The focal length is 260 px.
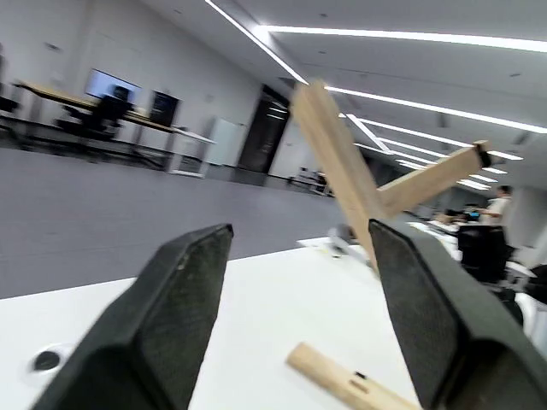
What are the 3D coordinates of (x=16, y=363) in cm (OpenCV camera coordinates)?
(-28.6, 15.2, 26.5)

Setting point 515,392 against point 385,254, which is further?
point 385,254

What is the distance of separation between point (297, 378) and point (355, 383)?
81mm

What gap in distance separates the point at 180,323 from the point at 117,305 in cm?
1.5

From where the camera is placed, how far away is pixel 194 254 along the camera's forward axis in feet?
0.23

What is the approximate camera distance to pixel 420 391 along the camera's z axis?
6.9cm

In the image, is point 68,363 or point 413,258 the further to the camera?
point 413,258

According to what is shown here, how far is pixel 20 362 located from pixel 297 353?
329 millimetres

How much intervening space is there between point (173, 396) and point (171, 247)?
0.04 meters

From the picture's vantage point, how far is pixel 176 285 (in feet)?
0.20

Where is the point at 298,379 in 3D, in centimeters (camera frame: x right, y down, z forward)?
(1.4, 22.9, 36.8)

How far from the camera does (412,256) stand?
66 mm

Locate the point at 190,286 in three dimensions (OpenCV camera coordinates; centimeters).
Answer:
(-2.5, 1.8, 6.7)

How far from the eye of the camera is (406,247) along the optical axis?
69 millimetres

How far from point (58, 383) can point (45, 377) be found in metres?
0.34

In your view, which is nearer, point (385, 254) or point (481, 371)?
point (481, 371)

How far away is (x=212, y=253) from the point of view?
8.1 cm

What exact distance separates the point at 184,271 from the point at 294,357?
1.259 ft

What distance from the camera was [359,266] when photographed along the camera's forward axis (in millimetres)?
929

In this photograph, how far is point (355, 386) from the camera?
357 mm

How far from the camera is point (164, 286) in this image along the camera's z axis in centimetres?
5.7
